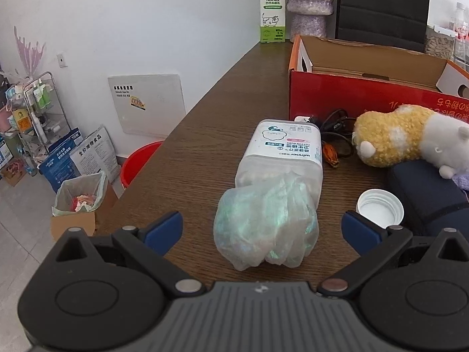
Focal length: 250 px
<question>Which way should the camera turn, left or right, for the bottle located at (460, 24) to leave the frame before whatever is at the centre of the current view does?
(A) right (B) left</question>
<answer>(B)</answer>
<question>If the camera wanted to lean toward the bottle located at (460, 24), which way would it lean, left or right?
(A) right (B) left</question>
<answer>(A)</answer>
